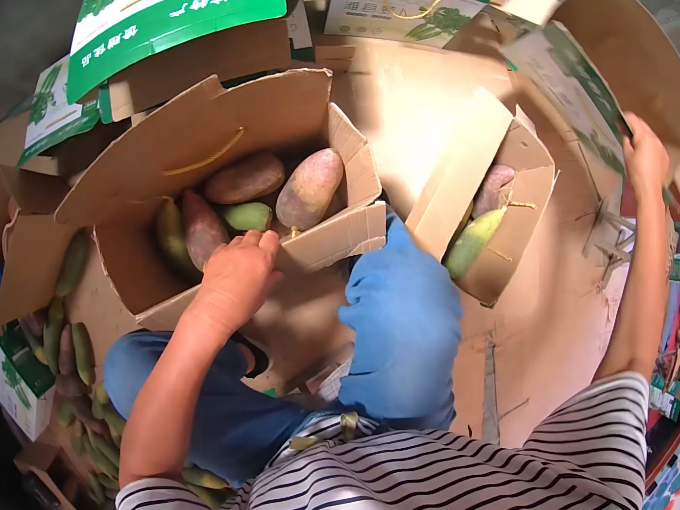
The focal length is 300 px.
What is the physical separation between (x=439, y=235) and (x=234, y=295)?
34.4cm

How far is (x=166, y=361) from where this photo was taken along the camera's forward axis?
241 millimetres

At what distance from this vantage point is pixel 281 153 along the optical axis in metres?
0.473

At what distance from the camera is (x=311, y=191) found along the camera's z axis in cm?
45.1

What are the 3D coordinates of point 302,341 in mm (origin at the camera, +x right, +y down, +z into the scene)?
(-94, 211, 720)

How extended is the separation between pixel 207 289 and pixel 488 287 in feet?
1.639

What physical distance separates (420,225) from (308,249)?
0.193 m

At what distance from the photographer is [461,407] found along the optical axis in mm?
832

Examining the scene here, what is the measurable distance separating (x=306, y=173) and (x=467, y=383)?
0.786m

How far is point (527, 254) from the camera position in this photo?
2.620ft

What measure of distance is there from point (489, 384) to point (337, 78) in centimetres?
104.0

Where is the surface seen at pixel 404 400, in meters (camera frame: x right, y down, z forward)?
(0.072, 0.166, 0.310)

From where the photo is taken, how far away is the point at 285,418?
432 millimetres

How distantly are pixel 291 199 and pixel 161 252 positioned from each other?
0.831 ft

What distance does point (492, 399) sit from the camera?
85.1cm

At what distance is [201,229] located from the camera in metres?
0.442

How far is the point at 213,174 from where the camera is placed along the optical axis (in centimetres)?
43.3

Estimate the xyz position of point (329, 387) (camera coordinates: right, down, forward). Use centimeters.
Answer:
(-2.6, 27.3, 58.2)
